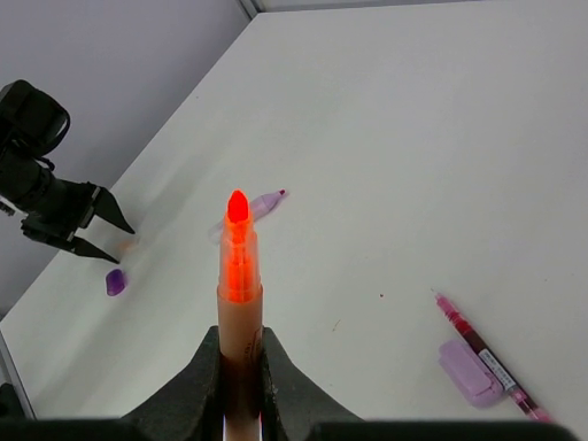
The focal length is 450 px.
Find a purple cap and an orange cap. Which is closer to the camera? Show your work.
Purple cap: at (471, 376), depth ~ 29.4 cm
Orange cap: at (239, 244), depth ~ 9.9 cm
Depths: 9.9 < 29.4
Closer: orange cap
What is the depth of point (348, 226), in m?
0.436
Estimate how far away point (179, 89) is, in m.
0.825
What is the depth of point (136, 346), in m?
0.520
